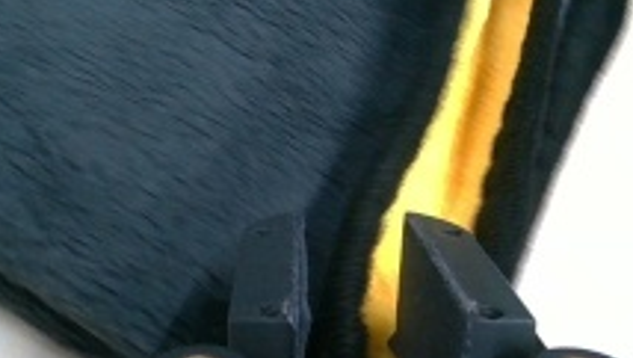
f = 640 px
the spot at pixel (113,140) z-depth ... 12.7 cm
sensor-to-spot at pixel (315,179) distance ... 13.0 cm
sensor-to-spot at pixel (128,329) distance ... 10.9 cm
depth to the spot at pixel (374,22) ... 16.1 cm
